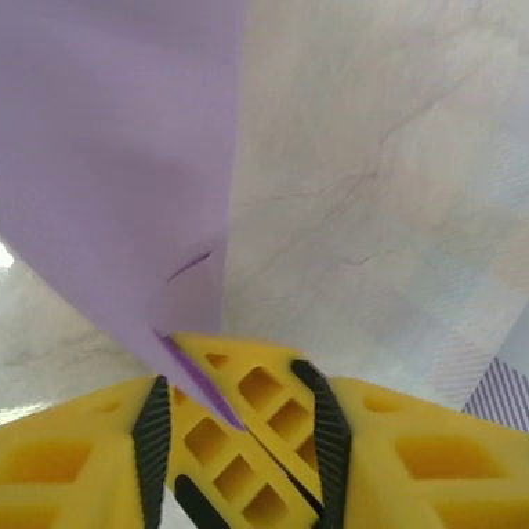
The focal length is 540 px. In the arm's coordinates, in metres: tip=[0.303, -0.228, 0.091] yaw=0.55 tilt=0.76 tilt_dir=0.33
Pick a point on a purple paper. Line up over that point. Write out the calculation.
Purple paper: pixel (61, 72)
Where the gripper would land: (43, 220)
Error right in the picture ≈ 0.012 m
Error up in the picture ≈ 0.036 m
Picture right, in the arm's axes = (cos(yaw), sin(yaw)) = (cos(0.55), sin(0.55)) = (0.853, 0.523)
Picture up, in the arm's axes = (-sin(yaw), cos(yaw)) = (-0.523, 0.853)
Move = error right × picture right + error up × picture up = 0.012 × (0.853, 0.523) + 0.036 × (-0.523, 0.853) = (-0.009, 0.037) m
Goal = tip + move = (0.303, -0.228) + (-0.009, 0.037) = (0.294, -0.191) m
Distance to move = √((-0.009)² + 0.037²) = 0.038 m
Lined up already (within 0.02 m)? 0.038 ≥ 0.02, so no
